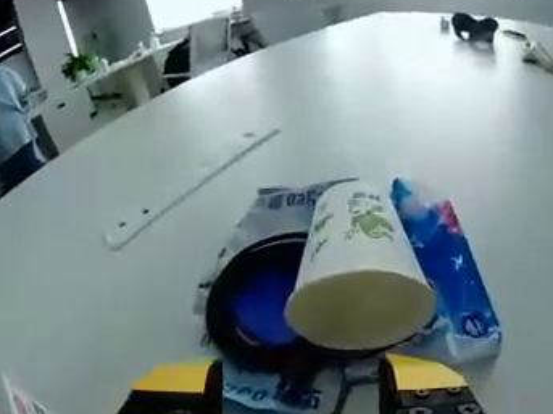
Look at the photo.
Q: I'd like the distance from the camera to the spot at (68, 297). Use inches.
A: Maybe 12.0in.
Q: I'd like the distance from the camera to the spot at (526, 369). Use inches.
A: 5.9in or so.
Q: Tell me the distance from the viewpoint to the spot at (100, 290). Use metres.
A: That's 0.303m.
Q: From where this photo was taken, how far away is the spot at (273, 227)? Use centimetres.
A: 30.0cm.
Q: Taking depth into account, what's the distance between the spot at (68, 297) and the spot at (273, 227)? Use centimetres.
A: About 23.3cm.
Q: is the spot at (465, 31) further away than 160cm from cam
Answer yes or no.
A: No
